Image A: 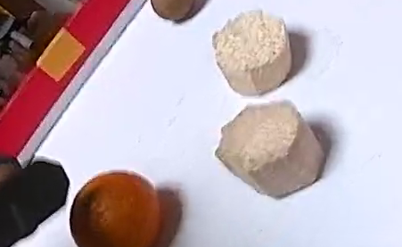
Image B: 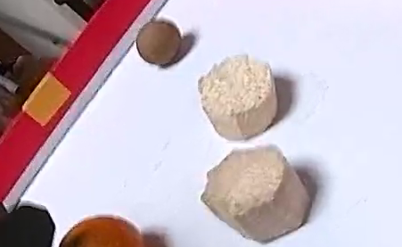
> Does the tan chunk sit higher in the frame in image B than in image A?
no
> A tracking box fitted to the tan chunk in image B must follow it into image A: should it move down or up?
up
